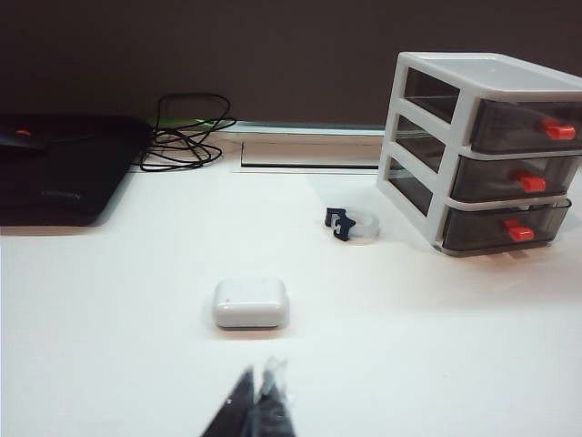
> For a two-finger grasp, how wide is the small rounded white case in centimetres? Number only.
4
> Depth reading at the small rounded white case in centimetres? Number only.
30
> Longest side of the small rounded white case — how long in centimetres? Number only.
6
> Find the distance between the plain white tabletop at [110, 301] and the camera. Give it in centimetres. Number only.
33
